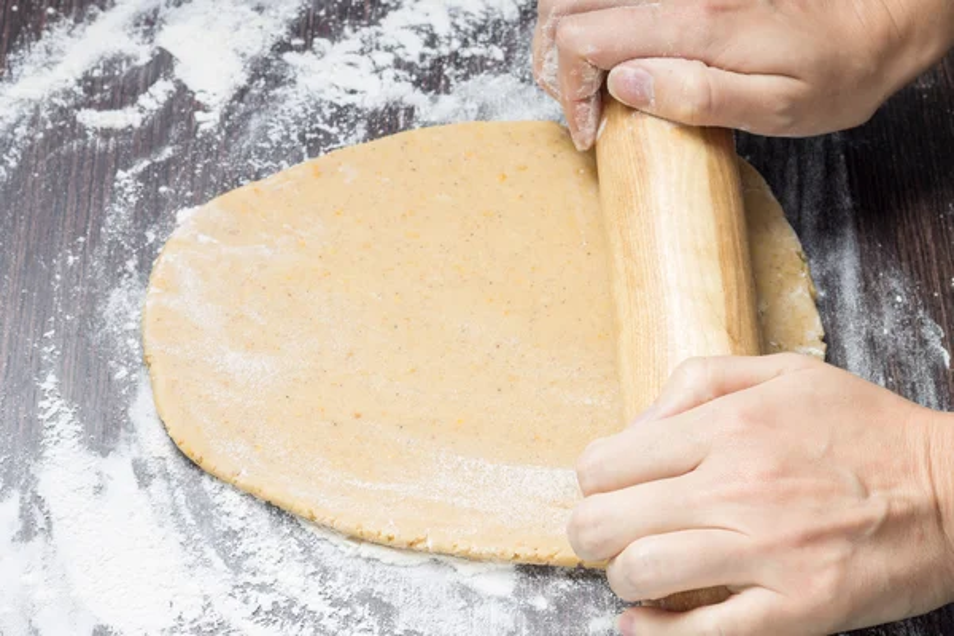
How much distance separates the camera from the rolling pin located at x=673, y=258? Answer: The camera is 53.3 cm from the rolling pin located at x=673, y=258.
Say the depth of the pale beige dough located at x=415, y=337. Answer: 56.8 cm.
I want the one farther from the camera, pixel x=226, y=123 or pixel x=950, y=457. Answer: Pixel x=226, y=123, by depth.
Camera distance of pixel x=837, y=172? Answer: Approximately 63.2 cm.
